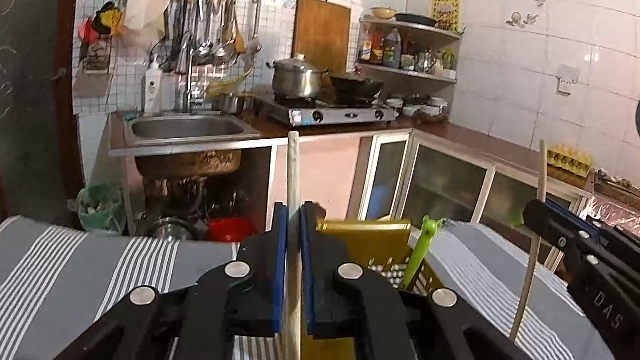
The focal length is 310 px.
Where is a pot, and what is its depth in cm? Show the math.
Position in the image: (296, 80)
Edges: (271, 84), (327, 70)
Size in the image = √((327 - 271)² + (84 - 70)²) = 58 px
True size ≈ 27.8 cm
Distance = focal length × true size / size in the image = 310 × 27.8 / 58 = 148.6 cm
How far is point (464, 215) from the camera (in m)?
1.414
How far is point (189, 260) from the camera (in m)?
0.422
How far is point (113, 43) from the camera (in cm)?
121.8
